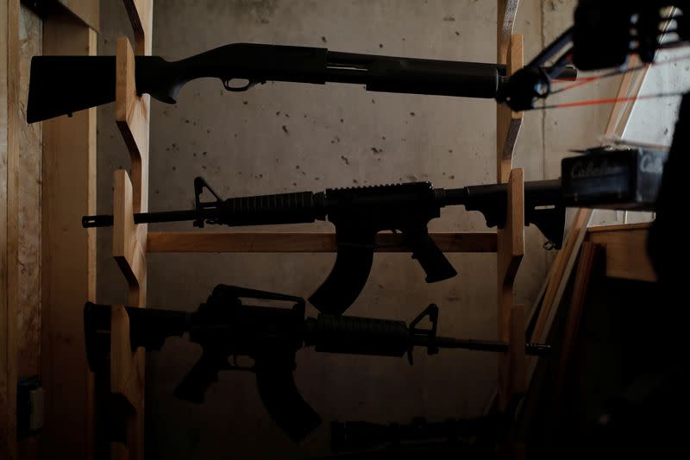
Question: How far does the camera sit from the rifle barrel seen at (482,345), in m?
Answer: around 1.161m

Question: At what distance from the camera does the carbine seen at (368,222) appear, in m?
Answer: around 1.206m

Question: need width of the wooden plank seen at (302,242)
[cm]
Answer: around 3.3cm

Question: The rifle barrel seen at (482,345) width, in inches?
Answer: around 0.7in

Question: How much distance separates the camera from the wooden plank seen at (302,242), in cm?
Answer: around 120.3cm

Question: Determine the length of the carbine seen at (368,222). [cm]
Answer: around 85.6cm

